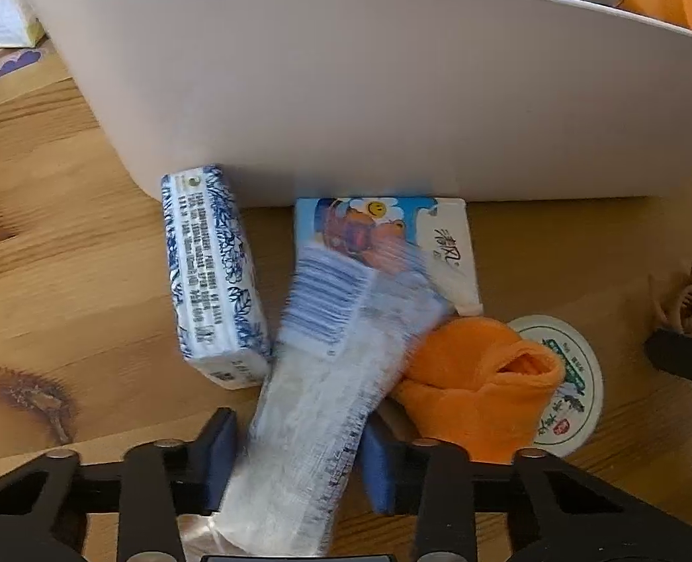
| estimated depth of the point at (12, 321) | 16 centimeters |
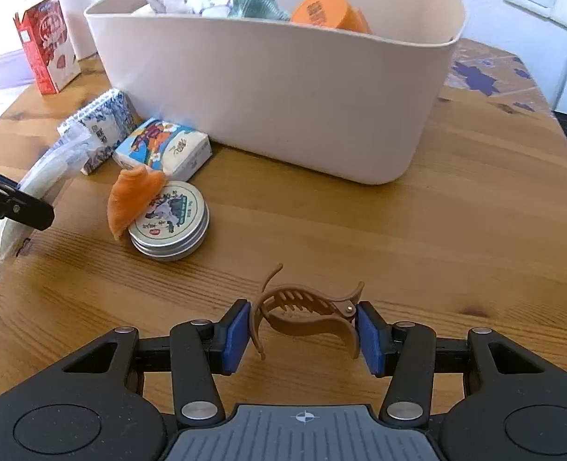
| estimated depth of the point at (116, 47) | 21 centimeters |
